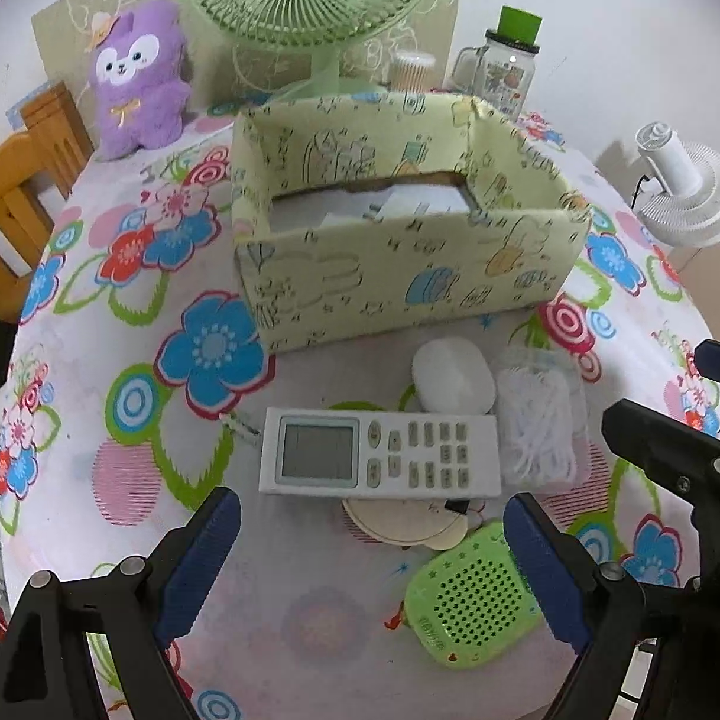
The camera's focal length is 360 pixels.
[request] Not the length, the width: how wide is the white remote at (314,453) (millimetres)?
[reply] About 43 millimetres
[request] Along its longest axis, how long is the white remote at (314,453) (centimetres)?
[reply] About 12.0 centimetres
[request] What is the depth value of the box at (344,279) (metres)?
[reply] About 0.168 metres
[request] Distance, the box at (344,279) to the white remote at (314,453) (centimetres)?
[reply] About 8.5 centimetres
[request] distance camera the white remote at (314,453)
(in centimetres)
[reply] About 17.4 centimetres
